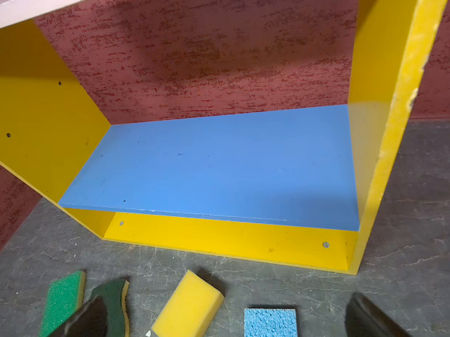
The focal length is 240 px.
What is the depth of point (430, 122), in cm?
49.0
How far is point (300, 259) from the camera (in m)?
0.396
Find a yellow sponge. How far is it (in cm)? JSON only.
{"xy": [186, 315], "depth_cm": 37.7}
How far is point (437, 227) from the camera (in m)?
0.376
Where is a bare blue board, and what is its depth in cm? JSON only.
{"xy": [256, 167], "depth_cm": 36.2}
